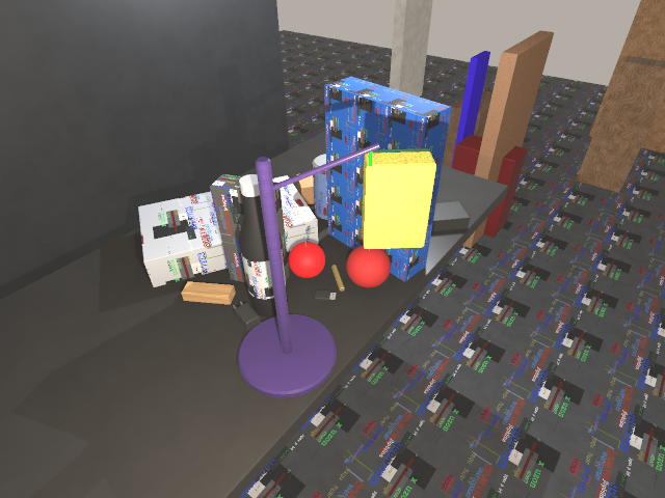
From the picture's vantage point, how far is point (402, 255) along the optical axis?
706 mm

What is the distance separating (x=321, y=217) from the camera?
0.881 m

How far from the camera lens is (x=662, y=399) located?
5.004 ft

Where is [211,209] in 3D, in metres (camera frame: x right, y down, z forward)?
(-0.233, -0.077, 0.815)

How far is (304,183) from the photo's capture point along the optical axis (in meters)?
0.917

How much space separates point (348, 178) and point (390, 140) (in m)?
0.128

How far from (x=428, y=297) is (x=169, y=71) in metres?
1.413

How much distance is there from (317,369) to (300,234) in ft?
0.942

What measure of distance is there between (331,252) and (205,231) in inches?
9.19

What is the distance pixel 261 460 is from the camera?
19.86 inches

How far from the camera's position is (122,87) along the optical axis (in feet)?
2.991

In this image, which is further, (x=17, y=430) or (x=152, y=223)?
(x=152, y=223)

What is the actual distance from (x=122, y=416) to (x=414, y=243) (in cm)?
43.1

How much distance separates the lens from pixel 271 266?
0.501 m

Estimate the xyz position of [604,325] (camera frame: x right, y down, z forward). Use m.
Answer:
(1.153, 0.324, 1.800)

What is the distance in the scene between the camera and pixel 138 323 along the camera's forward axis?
670 millimetres

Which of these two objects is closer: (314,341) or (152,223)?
(314,341)

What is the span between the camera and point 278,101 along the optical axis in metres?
1.292

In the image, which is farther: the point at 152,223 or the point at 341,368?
the point at 152,223

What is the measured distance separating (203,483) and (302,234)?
0.437 metres

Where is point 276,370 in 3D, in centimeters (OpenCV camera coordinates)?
(-7.6, 16.7, 58.0)
